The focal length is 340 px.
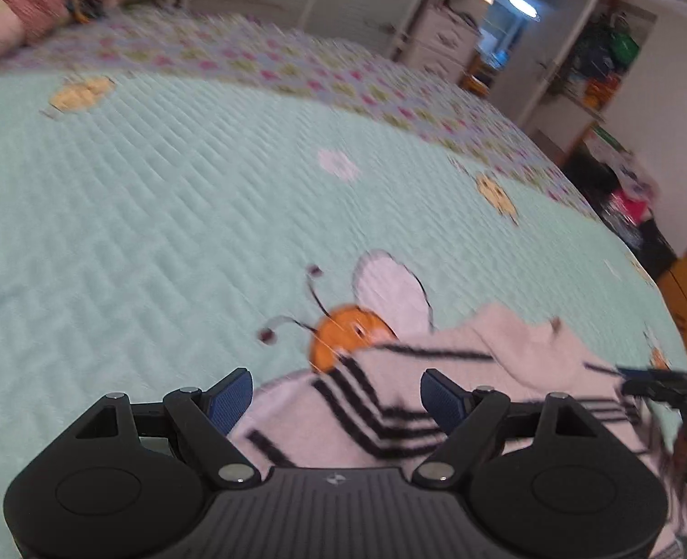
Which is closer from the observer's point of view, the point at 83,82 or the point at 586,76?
the point at 83,82

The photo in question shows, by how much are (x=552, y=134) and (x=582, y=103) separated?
370mm

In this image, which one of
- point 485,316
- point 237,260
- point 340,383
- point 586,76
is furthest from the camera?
point 586,76

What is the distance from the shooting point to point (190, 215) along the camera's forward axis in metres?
0.21

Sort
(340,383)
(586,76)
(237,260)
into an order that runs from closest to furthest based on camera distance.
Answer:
(340,383), (237,260), (586,76)

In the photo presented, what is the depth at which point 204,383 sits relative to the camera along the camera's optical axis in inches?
5.73

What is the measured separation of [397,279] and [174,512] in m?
0.22

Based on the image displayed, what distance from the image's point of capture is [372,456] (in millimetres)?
142

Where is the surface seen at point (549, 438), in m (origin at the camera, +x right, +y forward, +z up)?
(0.050, 0.064, -0.037)

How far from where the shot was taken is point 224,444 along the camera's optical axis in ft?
0.23

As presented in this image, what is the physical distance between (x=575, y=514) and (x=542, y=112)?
9.364ft

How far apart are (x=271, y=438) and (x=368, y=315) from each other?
10.4cm

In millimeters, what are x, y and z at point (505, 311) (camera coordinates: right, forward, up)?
(129, 248, -24)

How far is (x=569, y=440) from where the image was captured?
0.06m

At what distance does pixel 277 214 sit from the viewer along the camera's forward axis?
244mm

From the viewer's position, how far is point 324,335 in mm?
190

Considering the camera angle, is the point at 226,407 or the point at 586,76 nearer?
the point at 226,407

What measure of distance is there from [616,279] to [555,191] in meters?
0.27

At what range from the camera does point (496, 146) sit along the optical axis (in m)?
0.68

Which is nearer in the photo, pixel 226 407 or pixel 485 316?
pixel 226 407

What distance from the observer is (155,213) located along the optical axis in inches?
7.92

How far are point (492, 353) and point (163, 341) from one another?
0.20 meters

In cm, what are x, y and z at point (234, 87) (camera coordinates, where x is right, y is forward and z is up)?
(-14.4, 38.8, 25.9)
